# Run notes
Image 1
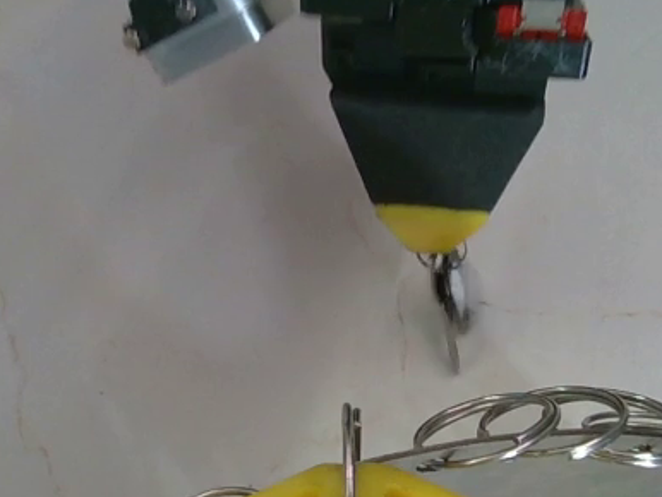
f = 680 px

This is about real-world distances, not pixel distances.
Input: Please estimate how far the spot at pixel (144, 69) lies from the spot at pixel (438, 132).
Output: 0.296 metres
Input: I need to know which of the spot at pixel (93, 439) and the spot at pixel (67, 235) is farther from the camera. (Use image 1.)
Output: the spot at pixel (67, 235)
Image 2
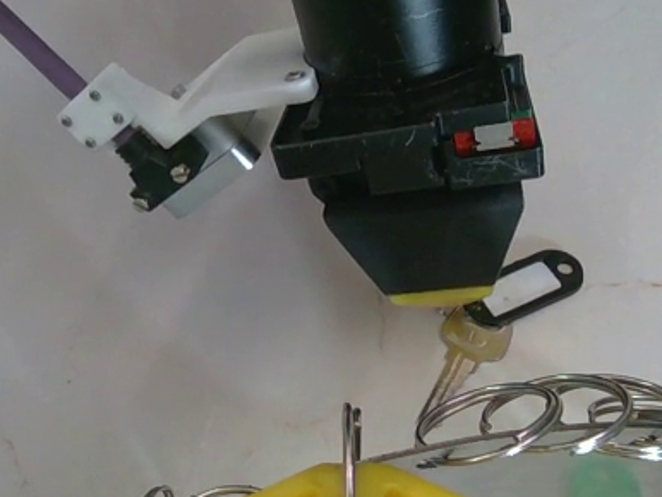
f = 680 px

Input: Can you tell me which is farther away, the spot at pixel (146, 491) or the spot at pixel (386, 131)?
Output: the spot at pixel (146, 491)
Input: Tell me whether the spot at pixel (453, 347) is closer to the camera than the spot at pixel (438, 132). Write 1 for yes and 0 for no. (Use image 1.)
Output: 0
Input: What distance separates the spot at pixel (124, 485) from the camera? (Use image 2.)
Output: 0.242 metres
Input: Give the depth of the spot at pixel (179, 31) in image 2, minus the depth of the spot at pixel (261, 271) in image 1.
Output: 0.099 metres
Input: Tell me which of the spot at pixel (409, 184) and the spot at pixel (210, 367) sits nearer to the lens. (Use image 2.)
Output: the spot at pixel (409, 184)
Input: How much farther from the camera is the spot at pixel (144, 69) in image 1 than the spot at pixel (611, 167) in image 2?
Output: 0.143 metres
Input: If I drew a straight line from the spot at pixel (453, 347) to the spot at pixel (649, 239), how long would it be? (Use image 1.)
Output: 0.097 metres
